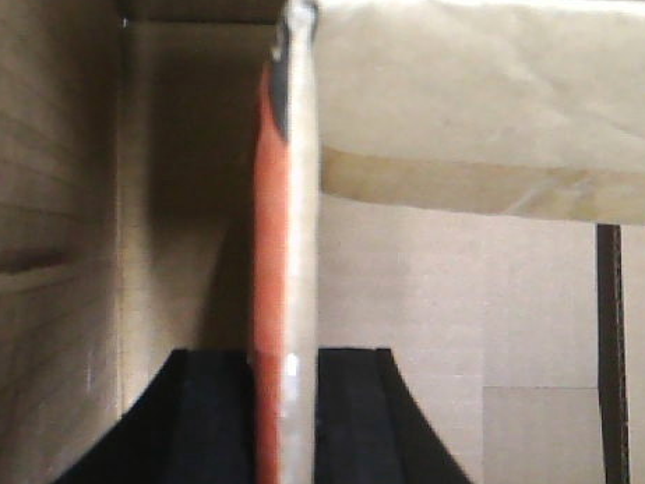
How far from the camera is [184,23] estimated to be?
0.26 meters

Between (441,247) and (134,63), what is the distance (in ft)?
0.46

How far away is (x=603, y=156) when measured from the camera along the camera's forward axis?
0.453ft

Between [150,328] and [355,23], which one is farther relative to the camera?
[150,328]

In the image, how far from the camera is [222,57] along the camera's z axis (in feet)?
0.85

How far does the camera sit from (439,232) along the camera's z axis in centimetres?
27.5

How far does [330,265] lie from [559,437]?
0.12m

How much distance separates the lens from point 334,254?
0.27 meters

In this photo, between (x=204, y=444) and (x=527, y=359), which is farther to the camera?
(x=527, y=359)

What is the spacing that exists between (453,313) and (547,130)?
0.16 meters

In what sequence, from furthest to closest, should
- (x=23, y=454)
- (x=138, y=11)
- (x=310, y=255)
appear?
1. (x=138, y=11)
2. (x=23, y=454)
3. (x=310, y=255)

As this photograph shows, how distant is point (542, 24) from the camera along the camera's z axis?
0.09 m

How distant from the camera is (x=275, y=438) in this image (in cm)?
7.4

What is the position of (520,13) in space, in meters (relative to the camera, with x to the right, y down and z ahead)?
(0.024, -0.029, 0.087)

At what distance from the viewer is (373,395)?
9.1 centimetres

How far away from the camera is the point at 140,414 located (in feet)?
0.29

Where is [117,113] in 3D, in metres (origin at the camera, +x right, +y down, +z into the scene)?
(-0.076, -0.048, 0.249)

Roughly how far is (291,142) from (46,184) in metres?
0.08

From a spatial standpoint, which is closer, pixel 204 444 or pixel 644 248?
pixel 204 444

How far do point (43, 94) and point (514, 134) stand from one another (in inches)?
3.64

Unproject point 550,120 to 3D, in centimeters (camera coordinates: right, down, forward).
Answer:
(3.8, -2.1, 11.9)

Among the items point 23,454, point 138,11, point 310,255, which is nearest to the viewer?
point 310,255

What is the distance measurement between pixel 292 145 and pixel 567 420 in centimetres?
25.2
